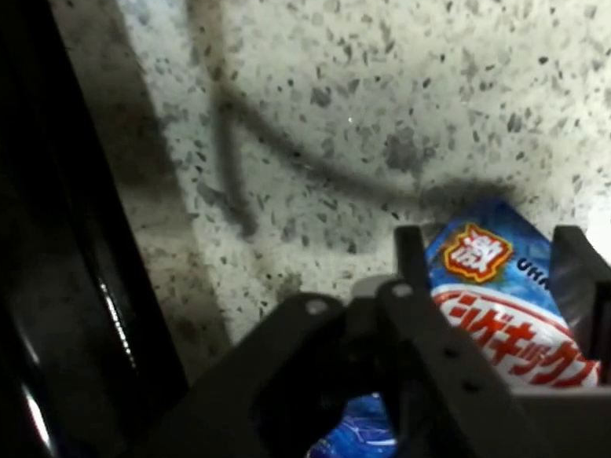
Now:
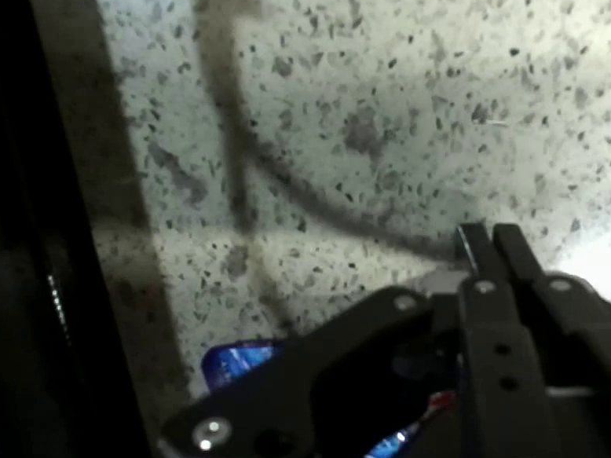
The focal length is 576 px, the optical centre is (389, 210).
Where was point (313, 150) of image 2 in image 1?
[357, 174]
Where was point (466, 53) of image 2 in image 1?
[496, 66]
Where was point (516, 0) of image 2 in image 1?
[541, 10]
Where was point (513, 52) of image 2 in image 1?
[542, 60]
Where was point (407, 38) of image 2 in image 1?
[439, 56]
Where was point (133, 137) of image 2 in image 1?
[181, 179]
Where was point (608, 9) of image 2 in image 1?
out of view
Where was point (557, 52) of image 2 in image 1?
[585, 56]
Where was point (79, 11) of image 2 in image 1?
[118, 63]
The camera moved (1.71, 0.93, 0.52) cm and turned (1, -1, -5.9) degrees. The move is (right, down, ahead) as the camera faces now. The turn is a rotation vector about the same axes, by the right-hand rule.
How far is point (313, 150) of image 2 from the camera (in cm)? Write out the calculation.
Match in image 1: (357, 174)
Lens distortion: small
Corrected for the turn = (357, 174) rotated by (-1, 1, 5.9) degrees = (370, 182)
Disparity in x = 370 - 313 = 57 px
Pixels from centre = 370 - 389 = -19 px
Depth = (focal length × move right - pixels from centre × move ahead) / disparity = (576 × 1.71 - (-19) × 0.52) / 57 = (984.96 - (-9.88)) / 57 = 994.84 / 57 = 17.5 cm
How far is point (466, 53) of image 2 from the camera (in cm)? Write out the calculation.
Match in image 1: (496, 66)
Lens distortion: small
Corrected for the turn = (496, 66) rotated by (-1, 1, 5.9) degrees = (520, 88)
Disparity in x = 520 - 466 = 54 px
Pixels from centre = 520 - 389 = 131 px
Depth = (focal length × move right - pixels from centre × move ahead) / disparity = (576 × 1.71 - 131 × 0.52) / 54 = (984.96 - 68.12) / 54 = 916.84 / 54 = 17.0 cm
